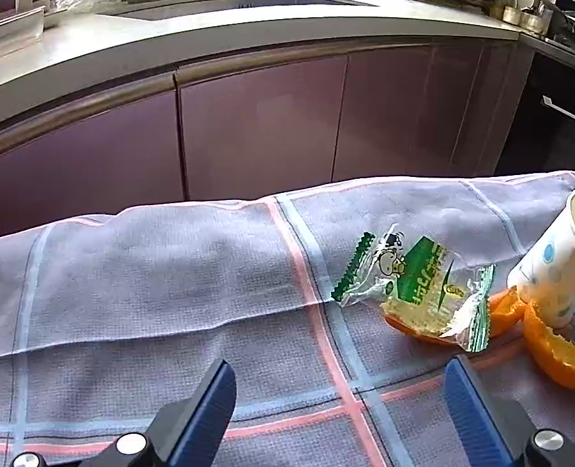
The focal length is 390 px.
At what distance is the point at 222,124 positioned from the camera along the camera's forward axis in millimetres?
549

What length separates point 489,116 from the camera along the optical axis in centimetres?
137.1

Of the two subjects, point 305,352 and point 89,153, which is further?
point 89,153

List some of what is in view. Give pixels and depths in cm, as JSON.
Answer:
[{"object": "checked cloth", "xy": [184, 291], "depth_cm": 20.5}, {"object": "crinkled green-and-white snack wrapper", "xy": [418, 291], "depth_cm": 18.4}]

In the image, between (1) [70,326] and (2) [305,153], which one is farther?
(2) [305,153]

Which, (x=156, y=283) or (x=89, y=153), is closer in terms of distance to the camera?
(x=156, y=283)

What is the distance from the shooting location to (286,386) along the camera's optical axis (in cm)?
17.4

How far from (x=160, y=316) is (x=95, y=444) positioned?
7.5cm

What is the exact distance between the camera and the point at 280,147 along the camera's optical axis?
664 millimetres

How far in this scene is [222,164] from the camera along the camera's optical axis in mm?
589

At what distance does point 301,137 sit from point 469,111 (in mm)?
823

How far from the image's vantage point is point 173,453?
0.252ft

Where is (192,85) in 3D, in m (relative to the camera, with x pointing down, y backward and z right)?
(-0.193, -0.482, -0.128)

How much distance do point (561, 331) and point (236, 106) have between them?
49.6 cm

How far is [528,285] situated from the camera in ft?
0.64

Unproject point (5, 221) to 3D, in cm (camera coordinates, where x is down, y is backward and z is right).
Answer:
(-2.1, -37.2, -33.2)

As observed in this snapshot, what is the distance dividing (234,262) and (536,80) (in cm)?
151.4

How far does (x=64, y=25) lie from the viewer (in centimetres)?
56.8
